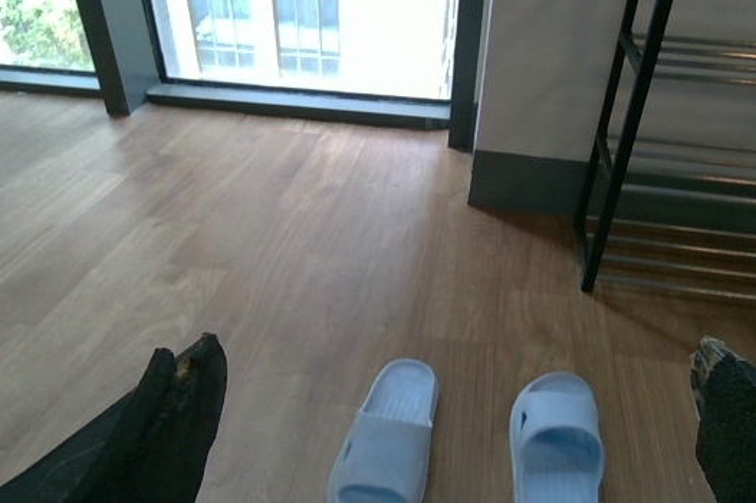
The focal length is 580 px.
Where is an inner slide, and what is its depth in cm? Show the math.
Location: (559, 467)
Edge pixels: (512, 471), (602, 471)
Apparent size = 602 − 512 = 90 px
Actual size ≈ 9.1 cm
Distance from the camera = focal length × actual size ÷ apparent size = 580 × 9.1 ÷ 90 = 58.6 cm
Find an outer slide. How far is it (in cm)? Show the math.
Location: (384, 453)
Edge pixels: (342, 444), (428, 461)
Apparent size = √((428 − 342)² + (461 − 444)²) = 88 px
Actual size ≈ 9.3 cm
Distance from the camera = focal length × actual size ÷ apparent size = 580 × 9.3 ÷ 88 = 61.3 cm
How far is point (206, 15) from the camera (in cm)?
156.1
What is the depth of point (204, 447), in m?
0.090
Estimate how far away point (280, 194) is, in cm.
112.5
